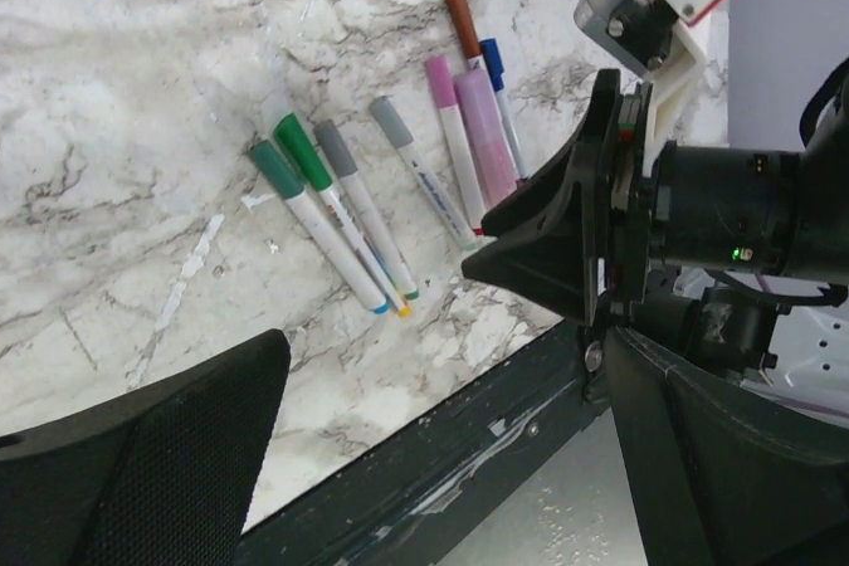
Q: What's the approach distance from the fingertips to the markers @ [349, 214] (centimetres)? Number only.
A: 14.2
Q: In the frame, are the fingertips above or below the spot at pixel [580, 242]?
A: below
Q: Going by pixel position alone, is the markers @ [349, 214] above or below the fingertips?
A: above
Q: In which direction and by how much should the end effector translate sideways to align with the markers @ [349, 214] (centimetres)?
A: left 6.1
